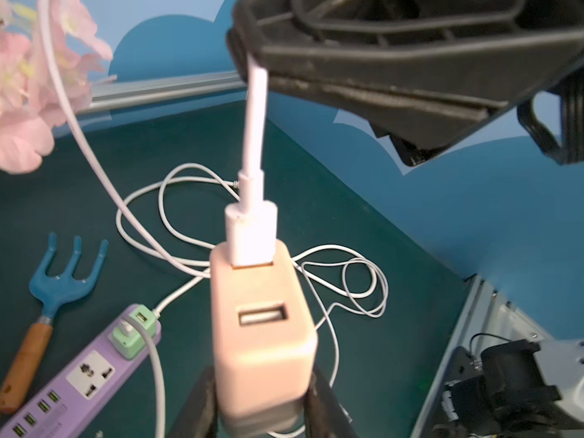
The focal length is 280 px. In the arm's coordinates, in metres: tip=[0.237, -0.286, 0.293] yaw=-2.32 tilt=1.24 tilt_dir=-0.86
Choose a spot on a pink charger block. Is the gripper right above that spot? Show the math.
Pink charger block: pixel (260, 330)
Spot straight below the gripper: (260, 369)
Gap right in the image ~ -0.008 m
Gap up in the image ~ 0.000 m
Image right, in the arm's axes = (cos(yaw), sin(yaw)) = (cos(-2.32), sin(-2.32)) = (-0.681, -0.732)
Image up, in the arm's axes = (-sin(yaw), cos(yaw)) = (0.732, -0.681)
Move = gap right * image right + gap up * image up = -0.008 * (-0.681, -0.732) + 0.000 * (0.732, -0.681) = (0.005, 0.006) m
New position = tip + move = (0.237, -0.286) + (0.005, 0.006) = (0.242, -0.280) m
Length of the move = sqrt(0.005**2 + 0.006**2) = 0.008 m
Lined up (within 0.02 m)? 0.008 < 0.02, so yes
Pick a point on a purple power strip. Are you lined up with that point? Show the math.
Purple power strip: pixel (75, 375)
Spot straight below the gripper: (260, 369)
Gap right in the image ~ -0.118 m
Gap up in the image ~ 0.051 m (as if seen from straight overhead; perspective puts the point's pixel below the landing spot)
Image right, in the arm's axes = (cos(yaw), sin(yaw)) = (cos(-2.32), sin(-2.32)) = (-0.681, -0.732)
Image up, in the arm's axes = (-sin(yaw), cos(yaw)) = (0.732, -0.681)
Move = gap right * image right + gap up * image up = -0.118 * (-0.681, -0.732) + 0.051 * (0.732, -0.681) = (0.118, 0.052) m
New position = tip + move = (0.237, -0.286) + (0.118, 0.052) = (0.355, -0.234) m
Length of the move = sqrt(0.118**2 + 0.052**2) = 0.129 m
Lined up (within 0.02 m)? 0.129 >= 0.02, so no
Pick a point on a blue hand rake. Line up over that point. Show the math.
Blue hand rake: pixel (57, 286)
Spot straight below the gripper: (260, 369)
Gap right in the image ~ -0.178 m
Gap up in the image ~ 0.144 m
Image right, in the arm's axes = (cos(yaw), sin(yaw)) = (cos(-2.32), sin(-2.32)) = (-0.681, -0.732)
Image up, in the arm's axes = (-sin(yaw), cos(yaw)) = (0.732, -0.681)
Move = gap right * image right + gap up * image up = -0.178 * (-0.681, -0.732) + 0.144 * (0.732, -0.681) = (0.227, 0.032) m
New position = tip + move = (0.237, -0.286) + (0.227, 0.032) = (0.464, -0.254) m
Length of the move = sqrt(0.227**2 + 0.032**2) = 0.229 m
Already lined up (within 0.02 m)? 0.229 >= 0.02, so no
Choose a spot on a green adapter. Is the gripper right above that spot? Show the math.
Green adapter: pixel (127, 344)
Spot straight below the gripper: (260, 369)
Gap right in the image ~ -0.074 m
Gap up in the image ~ 0.074 m
Image right, in the arm's axes = (cos(yaw), sin(yaw)) = (cos(-2.32), sin(-2.32)) = (-0.681, -0.732)
Image up, in the arm's axes = (-sin(yaw), cos(yaw)) = (0.732, -0.681)
Move = gap right * image right + gap up * image up = -0.074 * (-0.681, -0.732) + 0.074 * (0.732, -0.681) = (0.105, 0.004) m
New position = tip + move = (0.237, -0.286) + (0.105, 0.004) = (0.342, -0.282) m
Length of the move = sqrt(0.105**2 + 0.004**2) = 0.105 m
Lined up (within 0.02 m)? 0.105 >= 0.02, so no
